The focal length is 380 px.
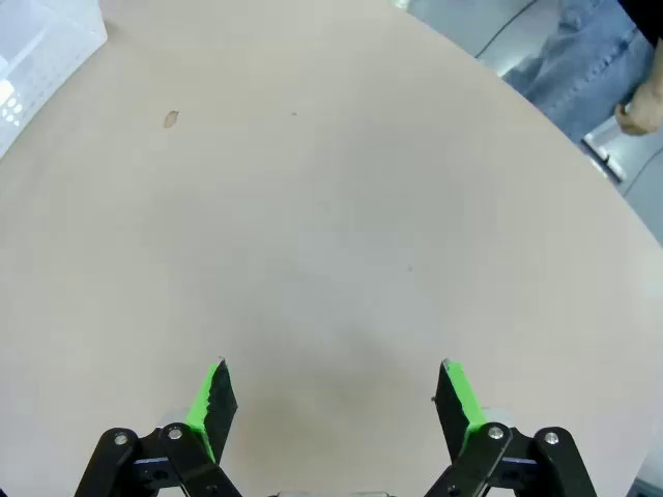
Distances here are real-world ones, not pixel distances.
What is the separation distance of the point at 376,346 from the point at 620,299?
0.849 ft

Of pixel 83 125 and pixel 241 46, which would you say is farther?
pixel 241 46

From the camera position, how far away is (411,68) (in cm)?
30.1

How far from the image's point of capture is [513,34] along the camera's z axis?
1.447m

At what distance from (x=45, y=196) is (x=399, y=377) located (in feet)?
1.009

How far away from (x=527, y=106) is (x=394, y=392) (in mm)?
295

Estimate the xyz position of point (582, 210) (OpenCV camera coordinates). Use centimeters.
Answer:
(23.9, -5.0, 30.5)

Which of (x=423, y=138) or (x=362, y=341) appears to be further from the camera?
(x=423, y=138)

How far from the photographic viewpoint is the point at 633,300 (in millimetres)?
300

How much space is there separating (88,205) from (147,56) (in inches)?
5.58

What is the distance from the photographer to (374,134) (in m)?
0.283

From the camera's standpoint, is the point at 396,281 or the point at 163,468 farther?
the point at 396,281

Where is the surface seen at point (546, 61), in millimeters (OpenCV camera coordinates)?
(384, -363, 536)

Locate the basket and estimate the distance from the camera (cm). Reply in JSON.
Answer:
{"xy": [41, 53], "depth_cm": 21.2}

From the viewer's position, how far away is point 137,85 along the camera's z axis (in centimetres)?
26.2

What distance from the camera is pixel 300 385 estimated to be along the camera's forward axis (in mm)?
243

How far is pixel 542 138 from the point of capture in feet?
1.022

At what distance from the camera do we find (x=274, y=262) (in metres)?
0.255
